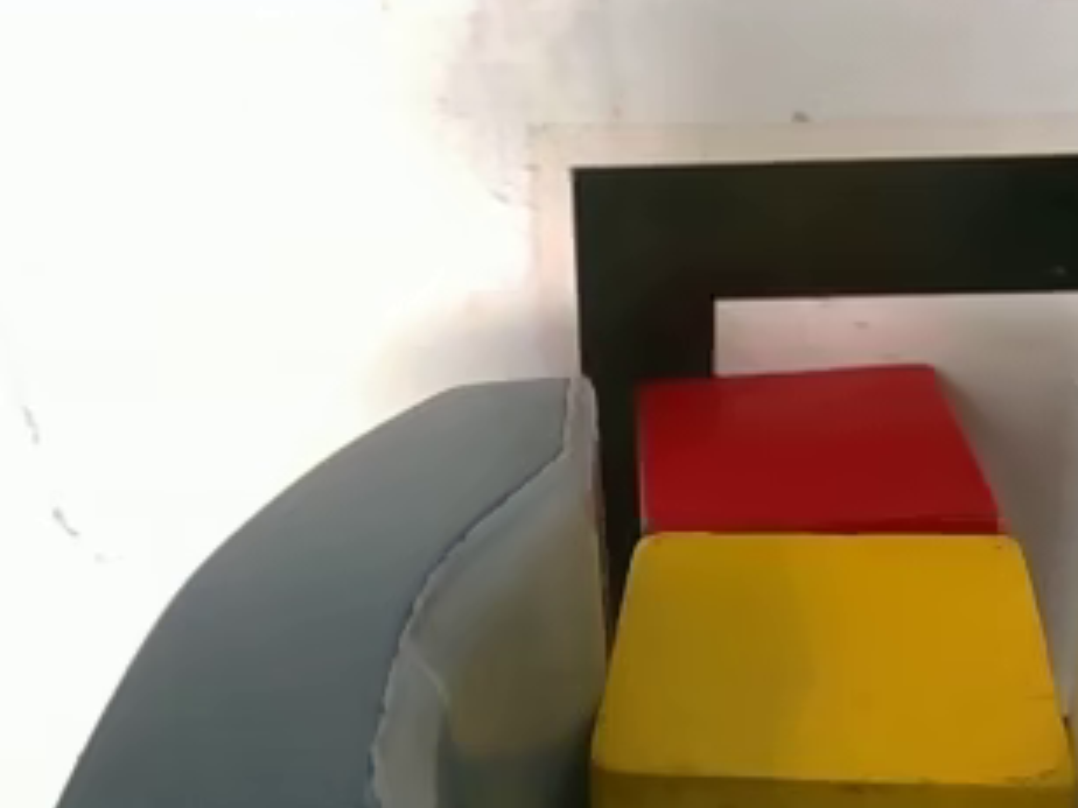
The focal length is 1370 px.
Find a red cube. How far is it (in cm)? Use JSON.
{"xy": [852, 449], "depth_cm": 16.7}
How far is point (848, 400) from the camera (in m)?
0.177
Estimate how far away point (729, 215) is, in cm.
17.4
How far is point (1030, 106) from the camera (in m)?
0.166
